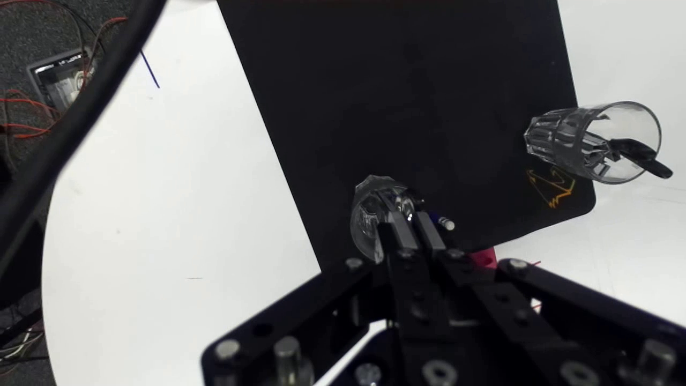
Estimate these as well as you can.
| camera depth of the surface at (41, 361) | 1.301 meters |
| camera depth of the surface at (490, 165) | 0.493 meters |
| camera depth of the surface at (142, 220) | 0.502 meters |
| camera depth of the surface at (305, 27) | 0.450 meters |
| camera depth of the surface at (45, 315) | 0.527 meters |
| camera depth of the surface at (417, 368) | 0.076 meters |
